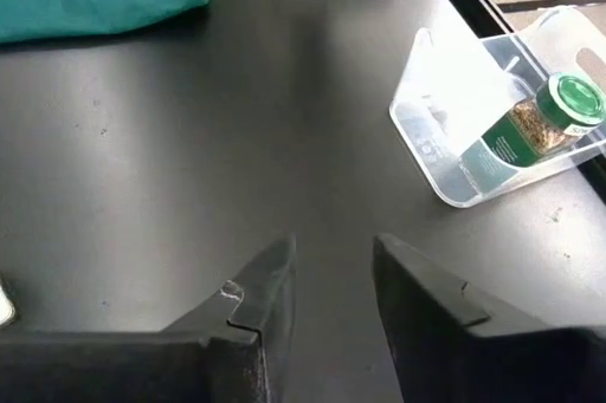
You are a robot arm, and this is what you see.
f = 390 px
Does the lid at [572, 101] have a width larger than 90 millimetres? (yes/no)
no

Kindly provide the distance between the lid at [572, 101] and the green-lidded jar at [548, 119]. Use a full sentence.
A string stretched from the lid at [572, 101] to the green-lidded jar at [548, 119] would measure 18 millimetres.

